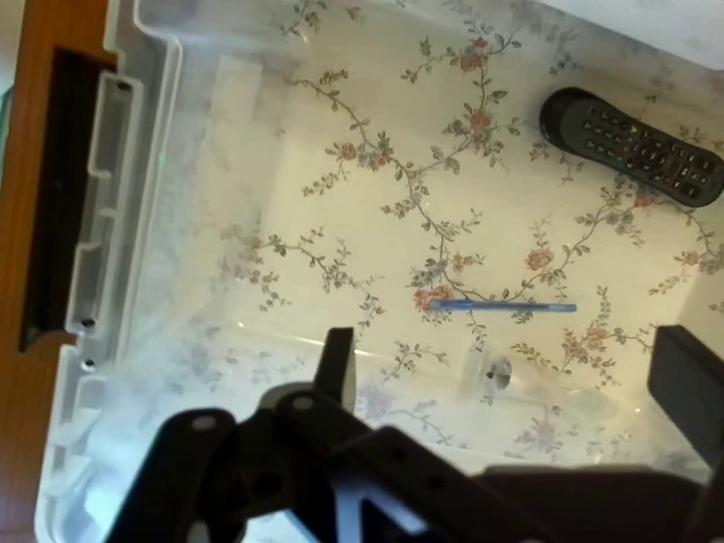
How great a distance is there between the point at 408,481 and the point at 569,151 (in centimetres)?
44.5

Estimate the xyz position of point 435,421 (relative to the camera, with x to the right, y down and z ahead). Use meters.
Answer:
(0.077, 0.157, 0.573)

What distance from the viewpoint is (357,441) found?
0.316ft

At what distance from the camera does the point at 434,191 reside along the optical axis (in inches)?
19.90

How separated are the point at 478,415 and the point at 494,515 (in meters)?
0.525

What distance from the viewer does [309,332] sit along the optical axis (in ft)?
1.781

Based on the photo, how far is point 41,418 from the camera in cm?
46.5

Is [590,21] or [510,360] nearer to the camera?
[590,21]

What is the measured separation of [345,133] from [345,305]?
0.526 feet

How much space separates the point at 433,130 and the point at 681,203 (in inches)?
9.35

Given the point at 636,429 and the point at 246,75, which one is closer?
the point at 246,75

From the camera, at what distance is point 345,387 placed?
13.5cm

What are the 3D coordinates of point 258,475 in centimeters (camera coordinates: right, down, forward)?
(-2.1, 4.2, 11.4)

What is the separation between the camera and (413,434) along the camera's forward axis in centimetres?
57.3

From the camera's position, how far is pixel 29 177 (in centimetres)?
38.4

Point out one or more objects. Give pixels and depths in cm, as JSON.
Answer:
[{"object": "blue pen", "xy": [502, 305], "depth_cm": 54.3}, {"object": "dark remote", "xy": [631, 147], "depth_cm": 46.7}]

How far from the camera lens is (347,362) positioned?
0.451 feet
